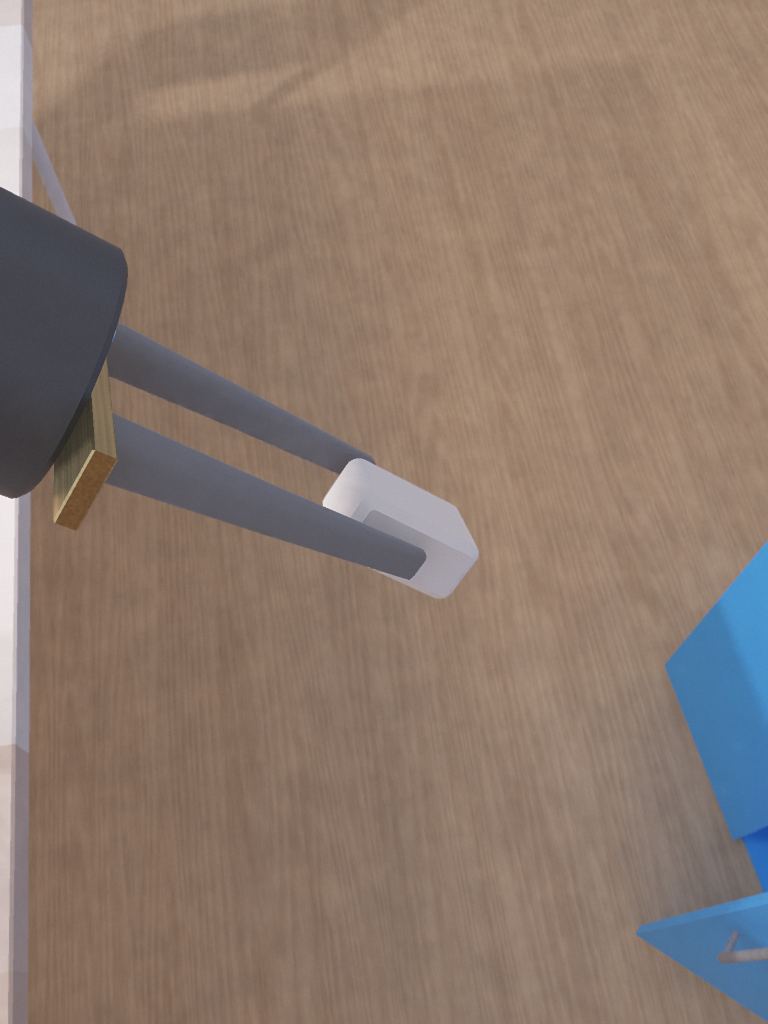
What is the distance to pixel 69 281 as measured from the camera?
0.224m

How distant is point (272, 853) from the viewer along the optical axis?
1.435m

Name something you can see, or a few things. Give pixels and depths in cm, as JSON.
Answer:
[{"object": "plug", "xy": [407, 523], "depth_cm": 28.8}]

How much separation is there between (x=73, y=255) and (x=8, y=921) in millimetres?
490

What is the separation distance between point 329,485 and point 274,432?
1404 millimetres

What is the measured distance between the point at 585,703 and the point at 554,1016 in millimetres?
454

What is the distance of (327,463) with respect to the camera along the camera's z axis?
0.326 meters

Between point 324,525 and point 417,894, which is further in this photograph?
point 417,894

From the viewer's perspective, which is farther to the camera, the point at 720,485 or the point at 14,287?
the point at 720,485

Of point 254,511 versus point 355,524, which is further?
point 355,524

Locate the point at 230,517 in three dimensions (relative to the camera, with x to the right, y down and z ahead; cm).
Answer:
(-4.0, 0.1, 25.0)

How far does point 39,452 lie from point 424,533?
0.115m

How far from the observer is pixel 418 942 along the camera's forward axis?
1.378m

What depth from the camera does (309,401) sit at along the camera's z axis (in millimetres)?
1798

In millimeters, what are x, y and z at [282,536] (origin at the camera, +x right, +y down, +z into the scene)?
(-28, 7, 259)

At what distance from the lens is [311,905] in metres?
1.402

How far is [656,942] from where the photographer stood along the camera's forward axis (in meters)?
1.335

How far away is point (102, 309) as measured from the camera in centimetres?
22.7
